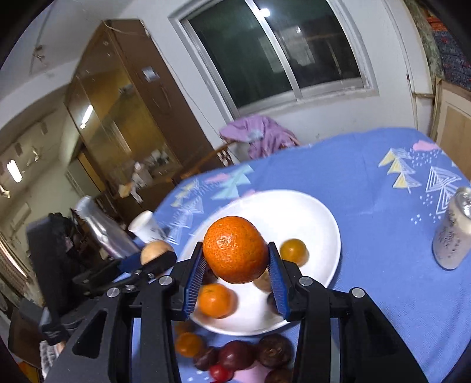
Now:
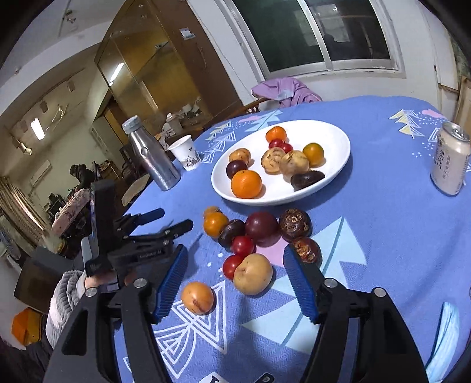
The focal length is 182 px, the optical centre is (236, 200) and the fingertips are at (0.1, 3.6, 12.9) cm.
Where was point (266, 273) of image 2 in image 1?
out of view
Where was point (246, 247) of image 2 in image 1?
[223, 376]
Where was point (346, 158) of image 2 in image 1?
[337, 257]
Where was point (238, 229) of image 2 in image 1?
[212, 360]
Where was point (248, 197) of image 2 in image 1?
[220, 316]
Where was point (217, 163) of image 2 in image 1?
[184, 251]
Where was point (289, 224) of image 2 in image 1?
[267, 358]
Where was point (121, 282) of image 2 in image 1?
out of view
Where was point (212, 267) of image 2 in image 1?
[194, 381]
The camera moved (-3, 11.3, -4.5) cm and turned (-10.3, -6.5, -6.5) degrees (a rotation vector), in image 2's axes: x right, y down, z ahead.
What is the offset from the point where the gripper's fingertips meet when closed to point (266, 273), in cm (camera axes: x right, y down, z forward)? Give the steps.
In image 1: out of view, so can't triangulate
Depth by eye ≈ 16.8 cm
Right of the camera ≈ 2.9 cm
Down from the camera ≈ 7.2 cm
Offset = (right, down, depth) − fingertips = (2.9, 7.2, 16.8) − (0.1, 3.6, 12.9) = (2.8, 3.6, 3.9) cm
If I closed now, would that point be between the fingertips? no
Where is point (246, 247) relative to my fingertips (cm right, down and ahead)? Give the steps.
In image 1: (223, 376)
Lens distortion: too large to triangulate
Depth by eye ≈ 21.2 cm
Right of the camera = (x − centre x) × depth ÷ focal length = (246 − 236) × 21.2 ÷ 182 = 1.2 cm
Down from the camera = (y − centre y) × depth ÷ focal length = (247 − 200) × 21.2 ÷ 182 = 5.5 cm
Offset = (right, down, depth) − fingertips = (1.2, 5.5, 21.2) − (0.1, 3.6, 12.9) = (1.1, 1.9, 8.3) cm
If I closed now, would that point be between the fingertips? no
